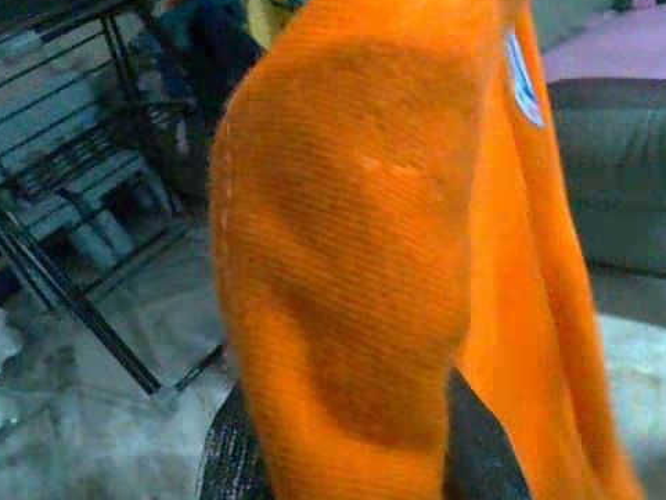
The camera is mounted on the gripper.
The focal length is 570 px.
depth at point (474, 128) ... 6.3 centimeters
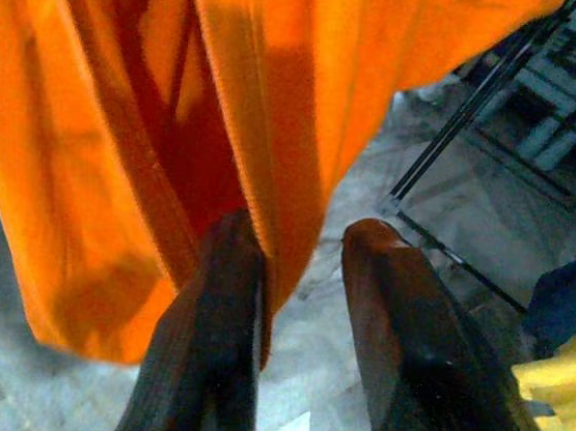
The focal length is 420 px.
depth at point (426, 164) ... 111.5 centimeters
